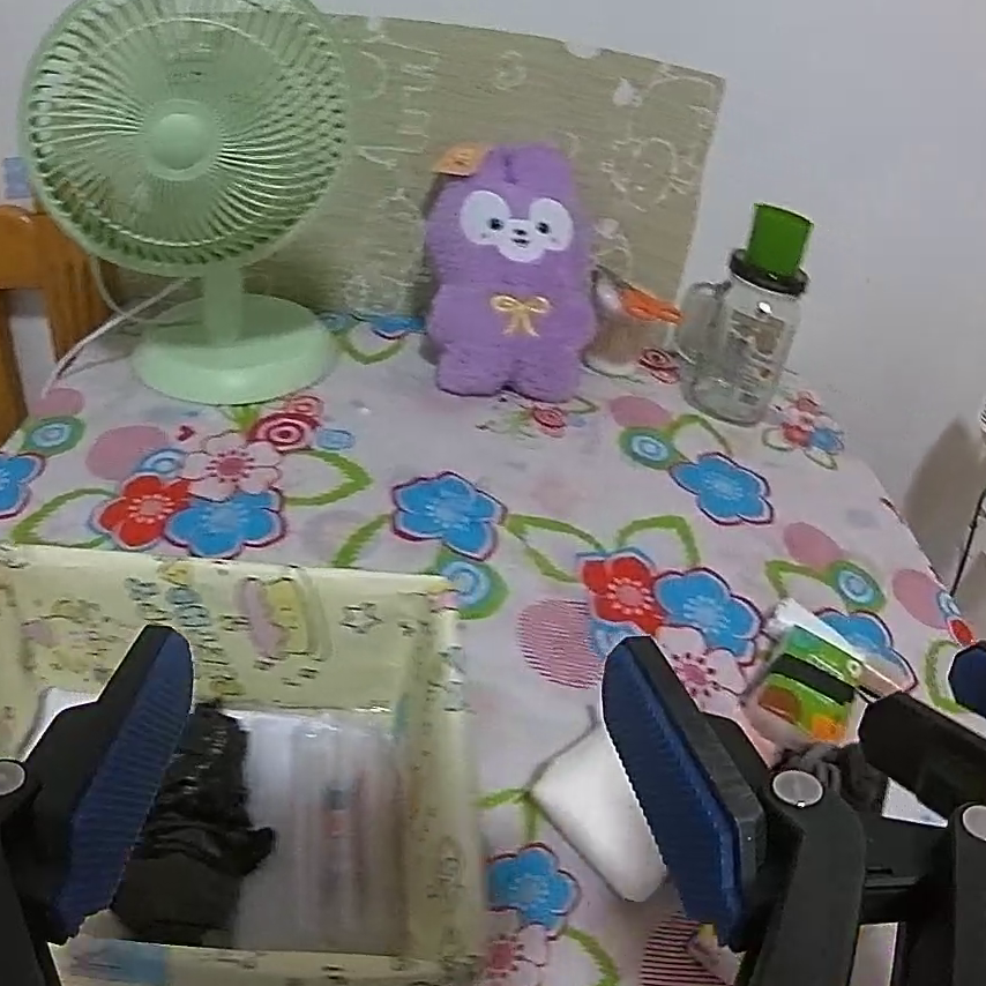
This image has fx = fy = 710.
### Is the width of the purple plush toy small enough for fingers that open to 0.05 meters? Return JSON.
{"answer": false}

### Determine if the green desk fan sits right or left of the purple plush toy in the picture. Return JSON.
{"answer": "left"}

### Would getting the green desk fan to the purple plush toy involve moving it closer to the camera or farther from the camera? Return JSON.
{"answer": "farther"}

